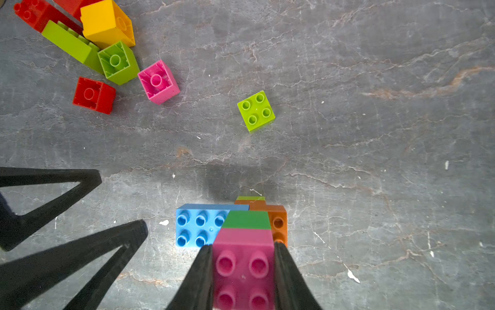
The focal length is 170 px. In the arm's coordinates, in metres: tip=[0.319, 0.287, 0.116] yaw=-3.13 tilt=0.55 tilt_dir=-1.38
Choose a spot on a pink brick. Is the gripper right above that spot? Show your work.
Pink brick: pixel (242, 271)
Spot straight below the gripper: (243, 253)
Gap right in the image ~ 0.001 m
Gap up in the image ~ -0.003 m
Image right, in the arm's axes = (cos(yaw), sin(yaw)) = (cos(-3.13), sin(-3.13)) = (-1.000, -0.012)
Image up, in the arm's axes = (-sin(yaw), cos(yaw)) = (0.012, -1.000)
Move = gap right * image right + gap up * image up = 0.001 * (-1.000, -0.012) + (-0.003) * (0.012, -1.000) = (-0.001, 0.003) m
New position = tip + move = (0.319, 0.287) + (-0.001, 0.003) = (0.318, 0.290) m
Distance to move = sqrt((-0.001)**2 + 0.003**2) = 0.003 m
Lined up (within 0.02 m)? 0.003 < 0.02, so yes
